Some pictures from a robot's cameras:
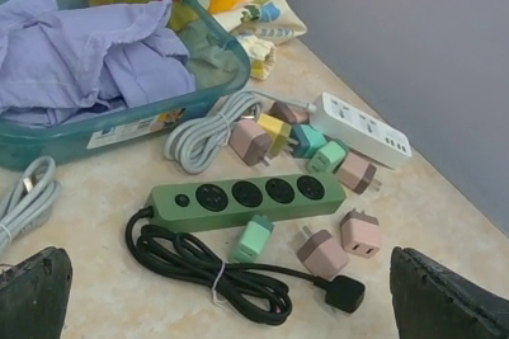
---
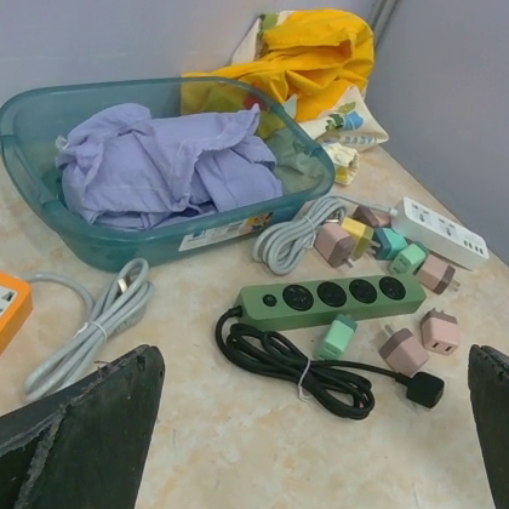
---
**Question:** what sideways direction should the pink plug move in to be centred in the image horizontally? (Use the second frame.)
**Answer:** left

